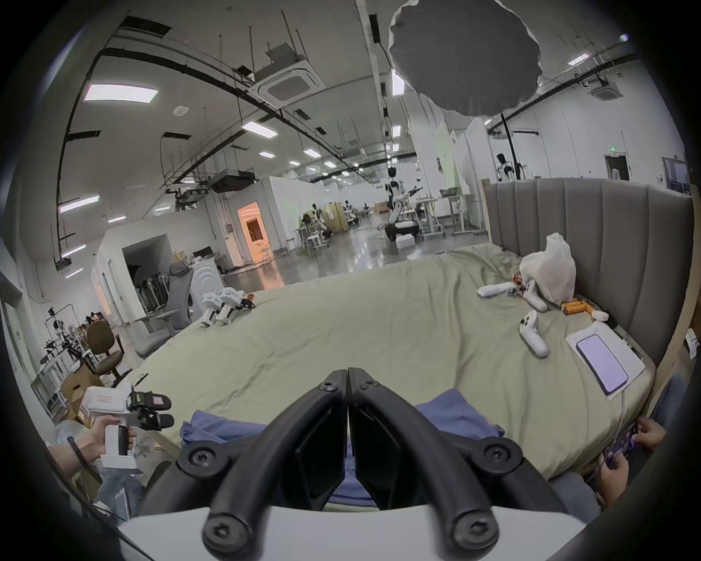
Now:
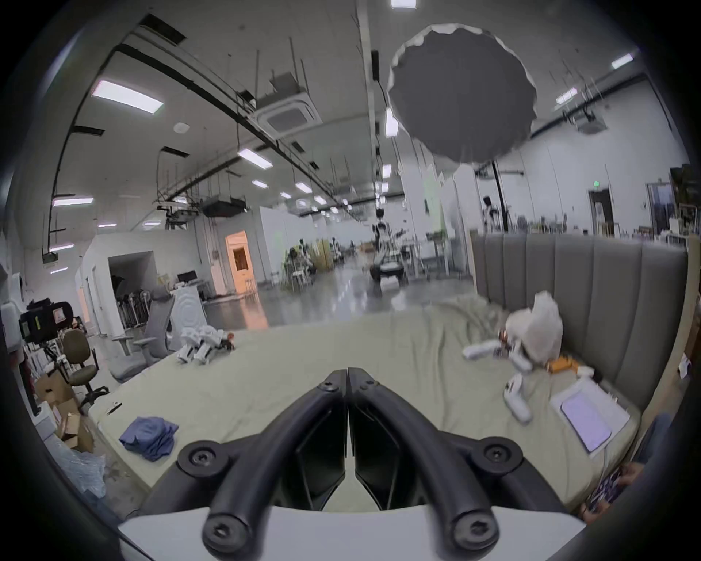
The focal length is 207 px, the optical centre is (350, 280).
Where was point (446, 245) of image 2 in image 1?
[461, 202]
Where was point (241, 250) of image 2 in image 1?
[254, 221]
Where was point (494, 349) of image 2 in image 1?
[509, 289]
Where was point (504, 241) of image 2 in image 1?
[515, 188]
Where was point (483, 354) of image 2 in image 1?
[497, 293]
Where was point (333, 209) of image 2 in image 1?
[344, 173]
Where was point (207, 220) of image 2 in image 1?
[218, 196]
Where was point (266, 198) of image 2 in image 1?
[275, 168]
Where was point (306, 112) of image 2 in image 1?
[308, 79]
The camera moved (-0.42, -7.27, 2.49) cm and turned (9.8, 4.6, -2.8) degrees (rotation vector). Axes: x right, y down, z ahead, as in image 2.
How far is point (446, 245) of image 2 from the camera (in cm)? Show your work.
In image 1: (461, 202)
Lens distortion: too large to triangulate
Depth ≈ 399.5 cm
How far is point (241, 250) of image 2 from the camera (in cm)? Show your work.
In image 1: (254, 221)
Lens distortion: too large to triangulate
Depth ≈ 716.2 cm
